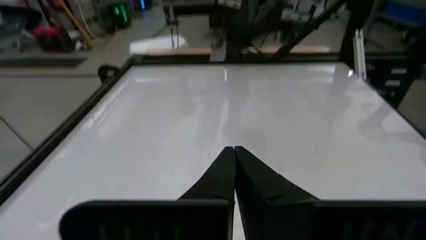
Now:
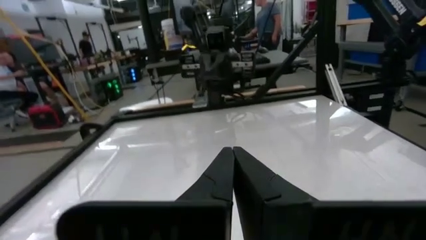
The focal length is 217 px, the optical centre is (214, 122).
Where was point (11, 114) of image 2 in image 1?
[16, 32]
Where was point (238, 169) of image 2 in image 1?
on the gripper
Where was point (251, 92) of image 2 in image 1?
[272, 49]
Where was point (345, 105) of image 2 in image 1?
[364, 79]
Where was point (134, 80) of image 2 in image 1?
[143, 8]
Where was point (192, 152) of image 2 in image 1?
[208, 109]
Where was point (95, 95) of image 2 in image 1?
[101, 20]
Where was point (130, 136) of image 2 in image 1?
[145, 84]
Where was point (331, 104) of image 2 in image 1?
[350, 74]
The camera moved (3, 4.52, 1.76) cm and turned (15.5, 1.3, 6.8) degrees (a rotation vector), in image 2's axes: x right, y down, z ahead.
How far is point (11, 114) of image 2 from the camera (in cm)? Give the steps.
Match in image 1: (16, 32)
Lens distortion: small
With the camera's turn undone = (16, 32) rotated by (-15.5, -1.3, -6.8) degrees = (13, 117)
Parallax in y = 117 - 114 = 3 px, too small to triangulate
Estimated depth ≈ 366.9 cm
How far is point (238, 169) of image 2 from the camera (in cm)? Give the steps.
Match in image 1: it moves with the camera, so can't triangulate
Estimated depth ≈ 8.4 cm
